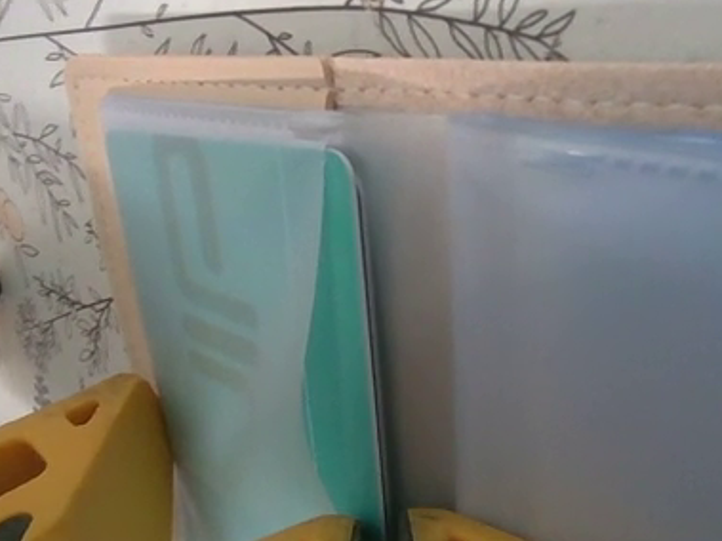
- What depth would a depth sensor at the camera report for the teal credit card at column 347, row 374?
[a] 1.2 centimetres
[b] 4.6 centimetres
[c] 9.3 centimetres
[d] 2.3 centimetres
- [c] 9.3 centimetres
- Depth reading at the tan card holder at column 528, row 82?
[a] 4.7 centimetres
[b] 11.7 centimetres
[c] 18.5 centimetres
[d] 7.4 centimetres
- [d] 7.4 centimetres
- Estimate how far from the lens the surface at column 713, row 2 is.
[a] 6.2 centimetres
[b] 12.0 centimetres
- [a] 6.2 centimetres
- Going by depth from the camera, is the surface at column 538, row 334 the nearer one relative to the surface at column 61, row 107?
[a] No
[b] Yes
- [b] Yes
